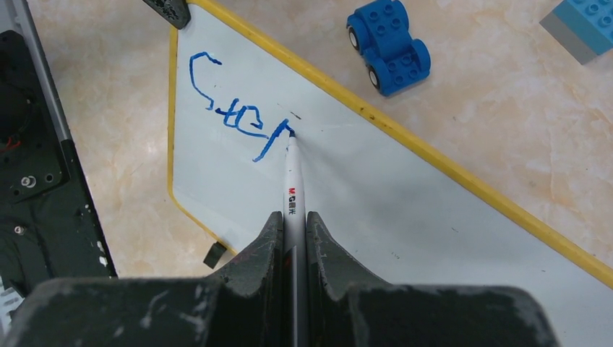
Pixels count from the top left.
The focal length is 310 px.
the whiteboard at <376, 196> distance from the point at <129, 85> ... 328mm.
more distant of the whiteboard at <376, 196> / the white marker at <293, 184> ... The whiteboard.
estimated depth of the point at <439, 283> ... 185mm.
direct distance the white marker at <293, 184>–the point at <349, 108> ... 46mm.
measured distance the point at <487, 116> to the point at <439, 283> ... 217mm.
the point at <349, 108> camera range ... 152mm.
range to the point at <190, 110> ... 219mm.
